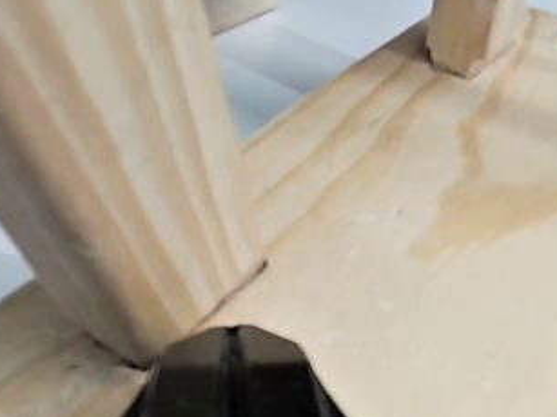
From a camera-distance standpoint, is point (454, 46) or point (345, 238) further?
point (454, 46)

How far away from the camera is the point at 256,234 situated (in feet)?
0.36

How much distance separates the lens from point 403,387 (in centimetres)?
9.6

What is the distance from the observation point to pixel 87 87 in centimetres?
7.0

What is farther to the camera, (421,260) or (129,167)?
(421,260)

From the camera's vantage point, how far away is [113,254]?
7.8 centimetres

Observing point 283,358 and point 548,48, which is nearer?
point 283,358

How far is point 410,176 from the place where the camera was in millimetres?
144

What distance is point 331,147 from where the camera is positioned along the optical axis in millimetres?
151

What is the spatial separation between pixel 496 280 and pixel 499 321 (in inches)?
0.45

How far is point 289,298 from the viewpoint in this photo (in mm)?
109

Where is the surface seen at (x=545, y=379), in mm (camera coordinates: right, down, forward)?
(47, 31, 100)

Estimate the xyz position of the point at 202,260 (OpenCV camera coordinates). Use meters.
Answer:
(-0.013, 0.009, 0.096)

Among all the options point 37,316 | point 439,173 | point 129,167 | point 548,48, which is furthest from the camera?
point 548,48

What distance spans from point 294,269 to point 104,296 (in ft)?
0.15

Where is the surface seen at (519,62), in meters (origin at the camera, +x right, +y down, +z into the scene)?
(0.073, -0.042, 0.192)

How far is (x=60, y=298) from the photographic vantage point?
0.09 m

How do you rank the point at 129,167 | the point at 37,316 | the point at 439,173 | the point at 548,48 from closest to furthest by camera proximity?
1. the point at 129,167
2. the point at 37,316
3. the point at 439,173
4. the point at 548,48

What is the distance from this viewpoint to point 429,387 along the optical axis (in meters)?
0.10

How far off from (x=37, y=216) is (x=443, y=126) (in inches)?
4.67

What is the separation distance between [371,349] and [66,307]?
5.6 centimetres

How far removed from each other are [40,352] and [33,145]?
0.05 meters
